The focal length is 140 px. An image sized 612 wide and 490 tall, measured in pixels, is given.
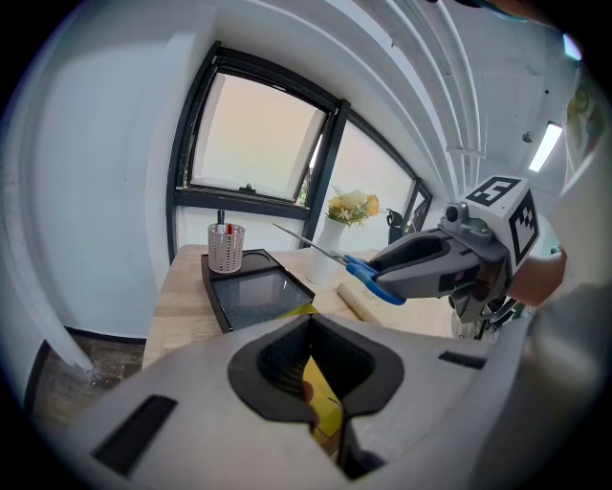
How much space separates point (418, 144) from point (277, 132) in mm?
1278

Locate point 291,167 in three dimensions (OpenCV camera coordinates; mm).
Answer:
(-117, -587, 1032)

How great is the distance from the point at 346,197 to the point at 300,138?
0.854 metres

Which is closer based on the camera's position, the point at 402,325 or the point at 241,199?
the point at 402,325

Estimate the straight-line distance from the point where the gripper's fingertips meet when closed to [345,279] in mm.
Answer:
515

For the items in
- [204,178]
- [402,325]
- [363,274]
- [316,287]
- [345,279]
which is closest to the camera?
[363,274]

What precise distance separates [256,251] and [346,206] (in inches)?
12.34

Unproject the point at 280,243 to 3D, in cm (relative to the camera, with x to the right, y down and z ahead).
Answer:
(-20.0, -0.4, 110.7)

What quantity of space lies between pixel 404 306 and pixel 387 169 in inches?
60.55

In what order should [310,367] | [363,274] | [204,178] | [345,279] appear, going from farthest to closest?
1. [204,178]
2. [345,279]
3. [310,367]
4. [363,274]

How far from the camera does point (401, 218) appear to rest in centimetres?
138.1

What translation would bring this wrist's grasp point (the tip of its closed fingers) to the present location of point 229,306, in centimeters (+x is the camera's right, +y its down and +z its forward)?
(-15.6, 6.8, 13.8)

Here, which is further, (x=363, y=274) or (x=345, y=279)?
(x=345, y=279)

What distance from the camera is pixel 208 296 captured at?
0.304 meters

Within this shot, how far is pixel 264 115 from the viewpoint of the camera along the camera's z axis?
29.30 inches

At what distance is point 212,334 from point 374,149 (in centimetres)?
169.5

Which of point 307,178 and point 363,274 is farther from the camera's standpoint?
point 307,178

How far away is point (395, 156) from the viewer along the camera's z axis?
1.319 metres

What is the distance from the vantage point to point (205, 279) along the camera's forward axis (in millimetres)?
325

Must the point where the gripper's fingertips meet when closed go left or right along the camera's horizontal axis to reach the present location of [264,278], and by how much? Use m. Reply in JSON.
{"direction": "left", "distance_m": 0.118}

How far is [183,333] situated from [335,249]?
473 millimetres

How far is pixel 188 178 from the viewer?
2.351 feet

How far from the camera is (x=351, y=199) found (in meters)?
0.391

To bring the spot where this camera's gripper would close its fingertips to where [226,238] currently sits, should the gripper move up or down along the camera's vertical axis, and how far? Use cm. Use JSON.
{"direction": "up", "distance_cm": 6.5}

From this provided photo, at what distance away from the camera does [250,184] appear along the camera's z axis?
94.3cm

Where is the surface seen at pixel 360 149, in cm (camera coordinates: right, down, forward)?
(47.8, -84.4, 111.4)

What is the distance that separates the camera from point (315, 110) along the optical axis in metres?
0.846
